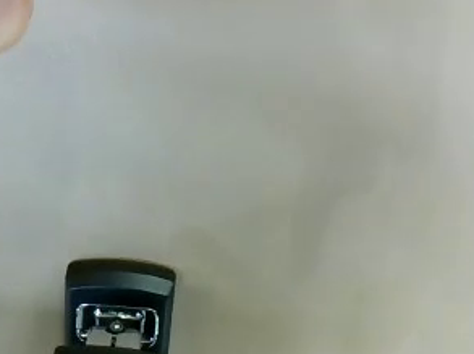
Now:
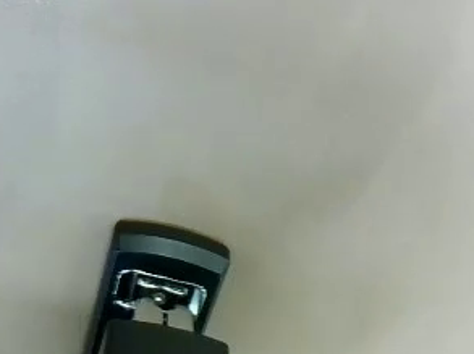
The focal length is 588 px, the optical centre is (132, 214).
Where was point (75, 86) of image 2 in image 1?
[91, 140]
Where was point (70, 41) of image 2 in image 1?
[86, 99]
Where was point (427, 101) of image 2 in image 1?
[411, 145]
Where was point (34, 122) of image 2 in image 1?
[54, 172]
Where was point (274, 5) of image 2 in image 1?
[268, 64]
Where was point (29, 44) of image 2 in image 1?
[50, 102]
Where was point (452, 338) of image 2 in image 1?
out of view
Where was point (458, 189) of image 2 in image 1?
[443, 225]
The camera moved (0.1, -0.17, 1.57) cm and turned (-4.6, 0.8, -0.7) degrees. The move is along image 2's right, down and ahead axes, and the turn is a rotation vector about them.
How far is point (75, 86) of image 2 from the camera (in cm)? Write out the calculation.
In image 1: (91, 140)
Lens distortion: small
Without the rotation = (91, 140) rotated by (4.6, -0.8, 0.7) degrees = (83, 91)
Disparity in x = 83 - 75 = 8 px, too small to triangulate
Depth ~ 14.5 cm
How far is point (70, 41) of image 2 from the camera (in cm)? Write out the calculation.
In image 1: (86, 99)
Lens distortion: too large to triangulate
Depth ~ 14.0 cm
